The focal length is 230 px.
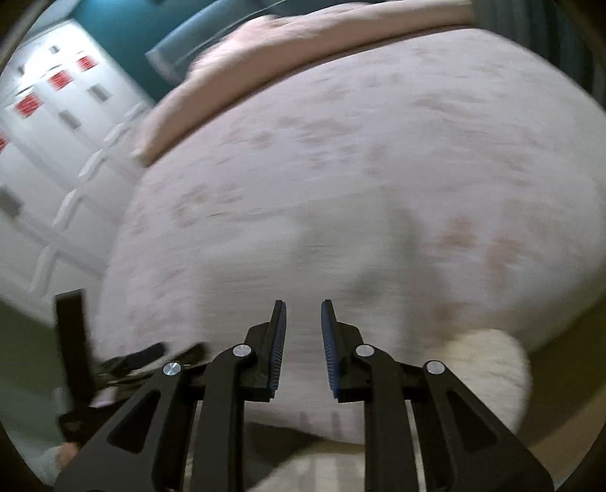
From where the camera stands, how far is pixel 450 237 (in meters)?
0.216

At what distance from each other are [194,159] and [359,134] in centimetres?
52.9

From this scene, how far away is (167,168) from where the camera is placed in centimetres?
73.6

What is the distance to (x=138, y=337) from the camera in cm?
39.4

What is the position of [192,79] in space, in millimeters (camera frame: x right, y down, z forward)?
(-466, -708, 696)

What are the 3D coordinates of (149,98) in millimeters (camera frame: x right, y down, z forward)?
(-1437, -1407, 1471)

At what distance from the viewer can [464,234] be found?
0.208 meters

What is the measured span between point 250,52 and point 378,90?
56.1cm

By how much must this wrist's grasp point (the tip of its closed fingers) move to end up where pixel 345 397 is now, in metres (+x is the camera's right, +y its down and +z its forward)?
(0.013, 0.013, -0.063)

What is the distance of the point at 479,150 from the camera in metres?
0.236

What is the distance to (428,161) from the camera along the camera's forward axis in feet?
0.882

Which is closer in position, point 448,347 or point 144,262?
point 448,347

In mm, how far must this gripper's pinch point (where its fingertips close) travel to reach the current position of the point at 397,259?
145

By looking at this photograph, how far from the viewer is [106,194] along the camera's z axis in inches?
45.50

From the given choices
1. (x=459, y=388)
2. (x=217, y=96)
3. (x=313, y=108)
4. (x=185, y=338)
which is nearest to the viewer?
(x=459, y=388)

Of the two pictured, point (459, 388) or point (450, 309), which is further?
point (450, 309)

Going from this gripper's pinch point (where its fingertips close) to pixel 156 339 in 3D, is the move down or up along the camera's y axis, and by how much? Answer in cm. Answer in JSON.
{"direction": "down", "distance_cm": 13.9}

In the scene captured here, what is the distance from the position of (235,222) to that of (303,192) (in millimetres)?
130

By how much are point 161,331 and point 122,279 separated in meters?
0.324

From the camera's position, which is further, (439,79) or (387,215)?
(439,79)

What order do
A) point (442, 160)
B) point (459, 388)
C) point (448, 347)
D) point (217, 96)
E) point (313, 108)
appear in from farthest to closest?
point (217, 96) → point (313, 108) → point (442, 160) → point (448, 347) → point (459, 388)

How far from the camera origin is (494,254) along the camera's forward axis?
0.183m

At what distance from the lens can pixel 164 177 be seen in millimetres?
699

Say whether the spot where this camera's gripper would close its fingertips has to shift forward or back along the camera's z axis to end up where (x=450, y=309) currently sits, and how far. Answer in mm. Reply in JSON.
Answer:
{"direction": "forward", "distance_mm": 60}

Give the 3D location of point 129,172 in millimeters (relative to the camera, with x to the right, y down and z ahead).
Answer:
(-1338, -587, 1352)

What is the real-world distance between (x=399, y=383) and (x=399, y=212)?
0.754ft

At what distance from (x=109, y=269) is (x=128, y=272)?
0.230 m
